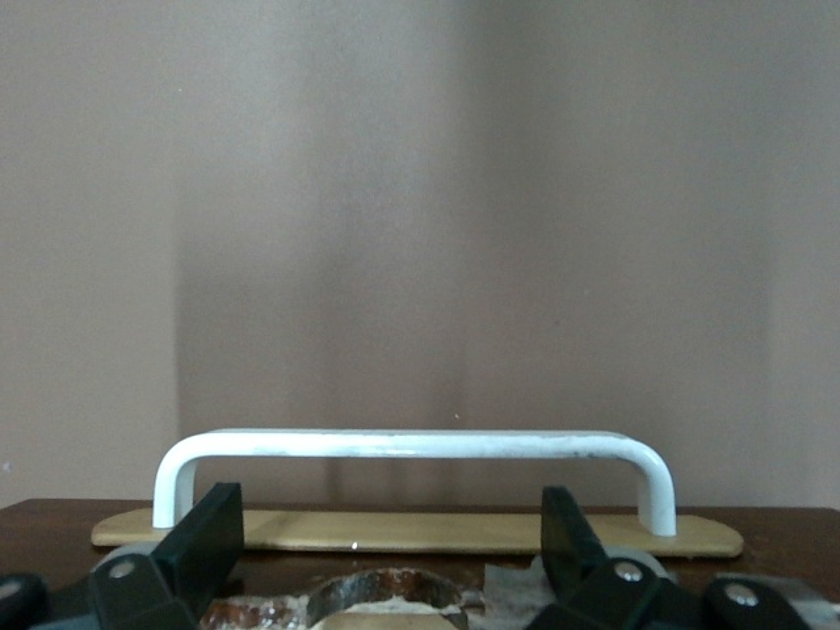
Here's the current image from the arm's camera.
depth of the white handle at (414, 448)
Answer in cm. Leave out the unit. 15.5
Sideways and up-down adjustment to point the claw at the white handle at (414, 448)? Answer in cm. right: 0.7, up: 2.4
